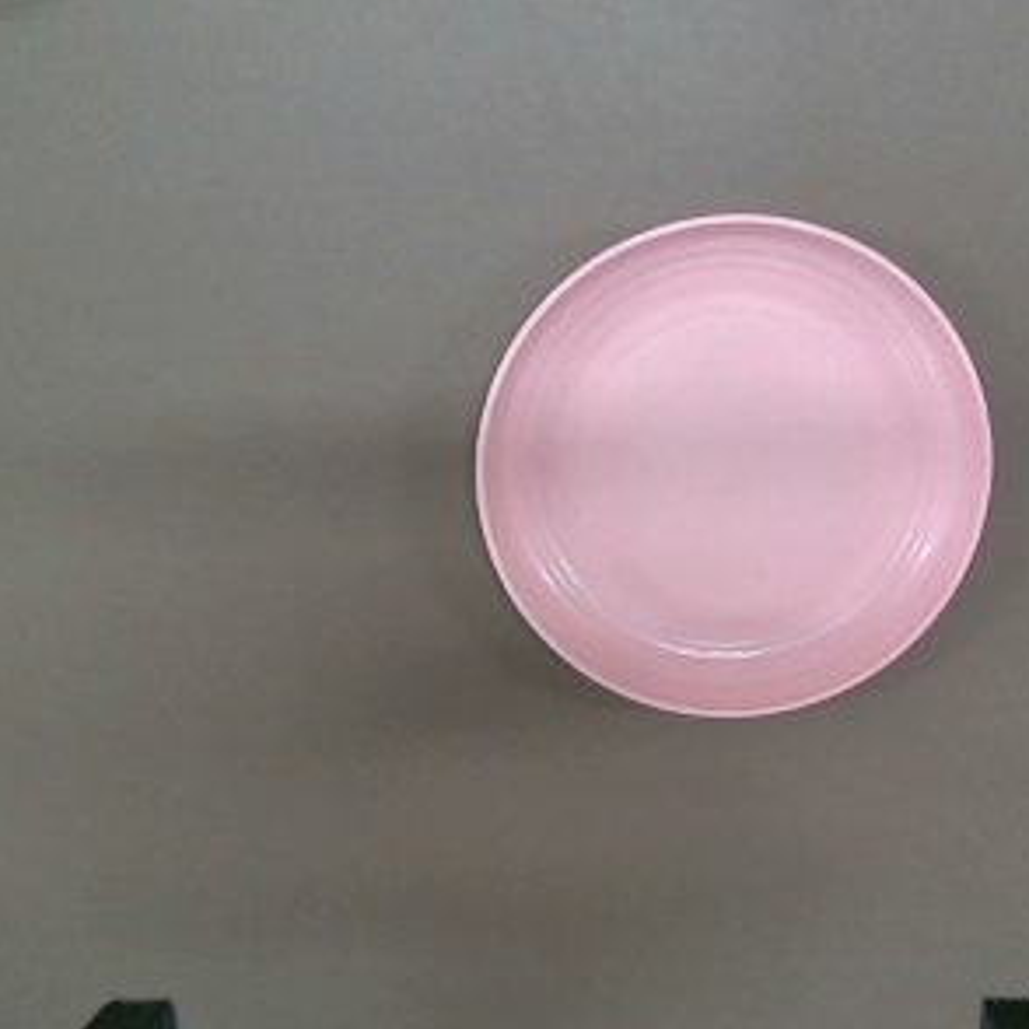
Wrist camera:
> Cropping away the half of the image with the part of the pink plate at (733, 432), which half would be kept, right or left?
left
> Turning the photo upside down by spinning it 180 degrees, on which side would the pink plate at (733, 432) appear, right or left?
left
